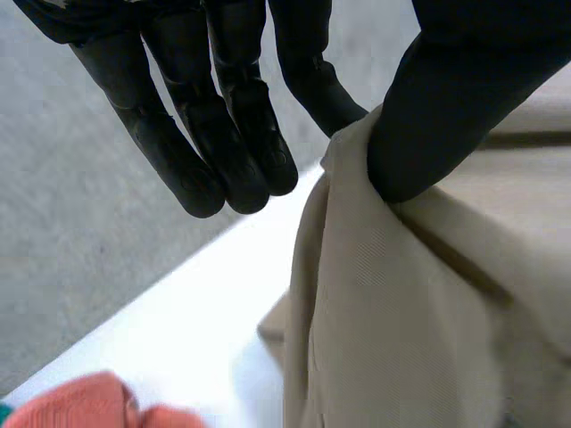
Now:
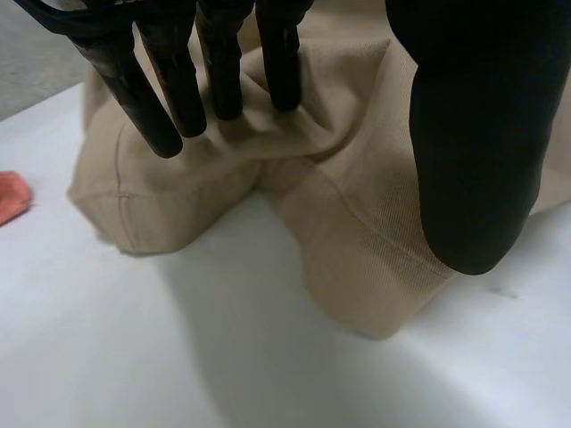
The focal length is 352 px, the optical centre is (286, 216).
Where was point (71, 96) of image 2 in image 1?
[199, 269]
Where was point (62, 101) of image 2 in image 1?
[191, 275]
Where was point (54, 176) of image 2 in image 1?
[230, 413]
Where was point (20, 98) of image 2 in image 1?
[153, 273]
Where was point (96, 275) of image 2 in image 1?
out of view
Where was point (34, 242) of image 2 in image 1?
out of view
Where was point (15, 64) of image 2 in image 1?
[151, 245]
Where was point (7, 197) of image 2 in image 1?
out of view
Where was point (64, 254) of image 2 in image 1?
out of view
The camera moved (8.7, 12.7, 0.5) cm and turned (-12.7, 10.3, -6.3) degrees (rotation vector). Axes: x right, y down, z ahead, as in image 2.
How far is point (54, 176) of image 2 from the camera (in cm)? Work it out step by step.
In image 1: (230, 413)
Lens distortion: small
With the camera's turn undone = (230, 413) rotated by (12.7, -10.3, 6.3) degrees = (154, 317)
Disparity in y = 317 − 176 = 141 px
Pixels from centre = 317 − 216 = 101 px
Depth = (focal length × move down − pixels from centre × move ahead) ÷ disparity = (352 × 12.7 − 101 × 0.5) ÷ 141 = (4470.4 − 50.5) ÷ 141 = 4419.9 ÷ 141 = 31.3 cm
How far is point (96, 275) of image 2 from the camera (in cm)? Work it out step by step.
In image 1: out of view, so can't triangulate
Depth by eye ≈ 20.9 cm
